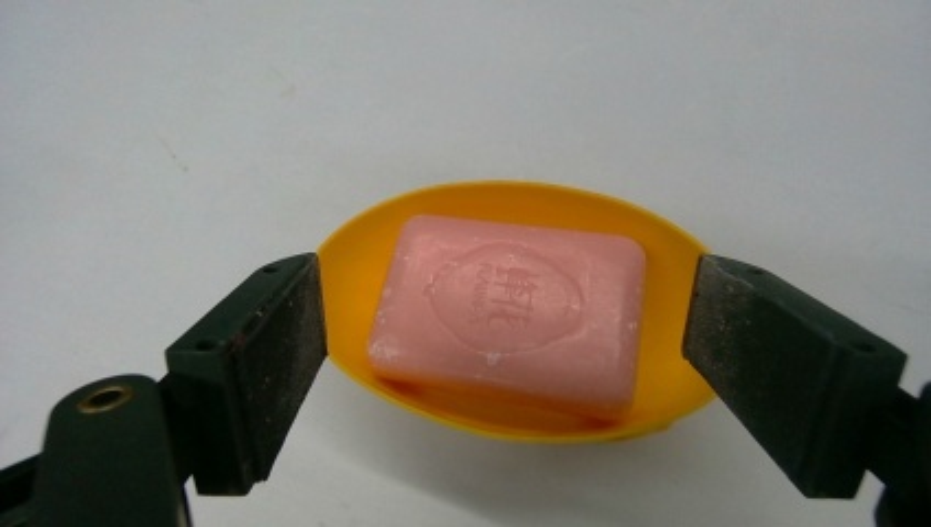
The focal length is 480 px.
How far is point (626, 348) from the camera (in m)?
0.129
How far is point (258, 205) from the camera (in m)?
0.240
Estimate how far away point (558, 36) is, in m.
0.250
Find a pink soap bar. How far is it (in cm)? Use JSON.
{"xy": [508, 315], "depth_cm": 13.5}
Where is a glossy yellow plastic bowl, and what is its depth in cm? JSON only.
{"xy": [514, 203], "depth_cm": 15.4}
